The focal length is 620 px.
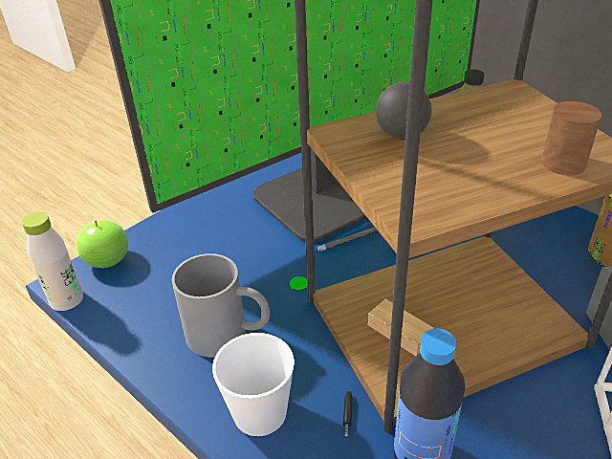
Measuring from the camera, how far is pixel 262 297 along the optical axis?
0.720 metres

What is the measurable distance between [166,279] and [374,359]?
1.043ft

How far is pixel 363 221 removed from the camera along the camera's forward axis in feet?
3.112

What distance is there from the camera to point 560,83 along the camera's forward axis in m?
1.095

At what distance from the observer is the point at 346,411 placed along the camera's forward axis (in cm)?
67.6

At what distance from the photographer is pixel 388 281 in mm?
820

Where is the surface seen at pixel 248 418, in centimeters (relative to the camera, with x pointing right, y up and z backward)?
(-5.9, -19.4, -63.7)

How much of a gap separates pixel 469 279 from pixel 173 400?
40.5 cm

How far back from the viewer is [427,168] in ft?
1.935

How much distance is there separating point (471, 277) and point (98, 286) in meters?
0.507

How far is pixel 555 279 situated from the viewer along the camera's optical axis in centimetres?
83.5

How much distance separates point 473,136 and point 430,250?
174mm

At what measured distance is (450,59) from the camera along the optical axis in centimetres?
100.6

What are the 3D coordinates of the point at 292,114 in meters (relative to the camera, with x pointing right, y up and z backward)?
(-0.019, 0.161, -0.864)

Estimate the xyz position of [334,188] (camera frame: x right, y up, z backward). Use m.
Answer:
(0.046, 0.066, -1.001)

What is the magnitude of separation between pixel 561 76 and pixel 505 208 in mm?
668

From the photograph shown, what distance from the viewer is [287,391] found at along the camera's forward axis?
63.7 centimetres

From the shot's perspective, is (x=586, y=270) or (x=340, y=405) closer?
(x=340, y=405)

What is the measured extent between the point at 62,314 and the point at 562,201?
24.65 inches
